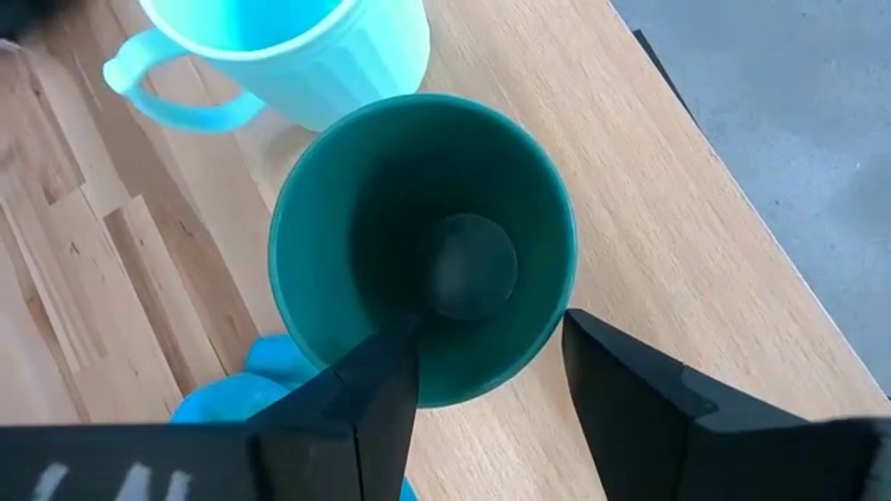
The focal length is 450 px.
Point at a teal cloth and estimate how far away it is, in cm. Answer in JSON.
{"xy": [227, 401], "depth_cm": 34.7}
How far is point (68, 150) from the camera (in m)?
0.425
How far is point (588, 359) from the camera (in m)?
0.089
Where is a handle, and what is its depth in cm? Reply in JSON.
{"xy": [149, 49], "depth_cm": 15.4}
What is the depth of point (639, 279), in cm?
20.1
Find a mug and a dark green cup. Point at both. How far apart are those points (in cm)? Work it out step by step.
Mug: pixel (320, 56), depth: about 14.2 cm
Dark green cup: pixel (425, 159), depth: about 14.5 cm
Difference across the image: about 4.6 cm
Depth difference = 14.5 - 14.2 = 0.3 cm
Straight-line distance = sqrt(difference across the image^2 + depth difference^2) = sqrt(4.6^2 + 0.3^2) = 4.6 cm
